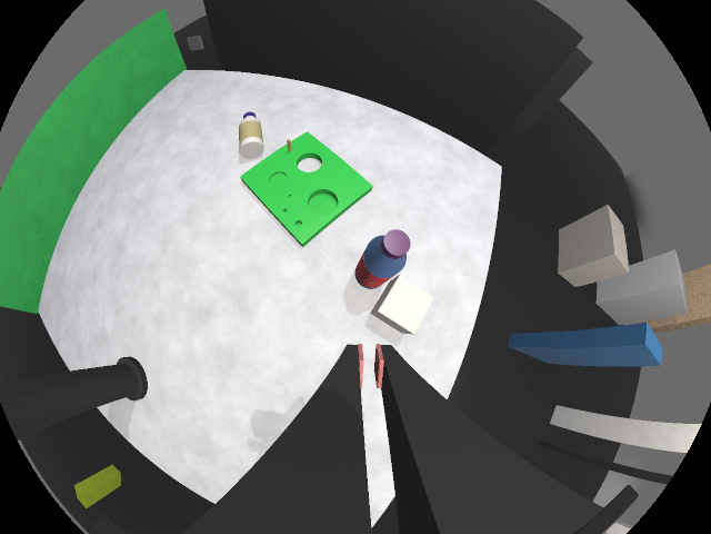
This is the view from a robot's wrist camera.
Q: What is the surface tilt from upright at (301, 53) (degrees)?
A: 0
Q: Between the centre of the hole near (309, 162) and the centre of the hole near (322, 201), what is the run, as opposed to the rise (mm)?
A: 95
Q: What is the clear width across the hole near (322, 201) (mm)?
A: 54
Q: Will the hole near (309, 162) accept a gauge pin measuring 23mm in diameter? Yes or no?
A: Yes
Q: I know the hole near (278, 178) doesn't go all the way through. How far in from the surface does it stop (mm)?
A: 4
